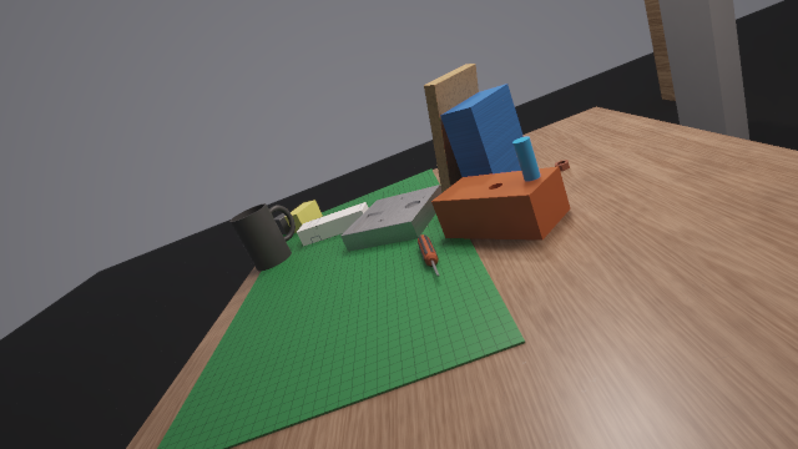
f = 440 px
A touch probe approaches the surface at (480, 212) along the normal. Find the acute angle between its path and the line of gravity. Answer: roughly 90°
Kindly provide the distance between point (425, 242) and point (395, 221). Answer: roughly 94 mm
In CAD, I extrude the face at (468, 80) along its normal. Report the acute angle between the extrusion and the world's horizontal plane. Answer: roughly 13°
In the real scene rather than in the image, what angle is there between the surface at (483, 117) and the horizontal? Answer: roughly 90°
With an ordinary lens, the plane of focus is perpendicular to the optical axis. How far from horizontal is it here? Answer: roughly 71°
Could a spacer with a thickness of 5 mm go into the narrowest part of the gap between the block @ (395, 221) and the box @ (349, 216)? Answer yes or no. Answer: yes
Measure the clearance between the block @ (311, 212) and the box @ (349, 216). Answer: roughly 64 mm
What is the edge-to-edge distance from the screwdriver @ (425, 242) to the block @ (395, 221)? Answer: roughly 32 mm
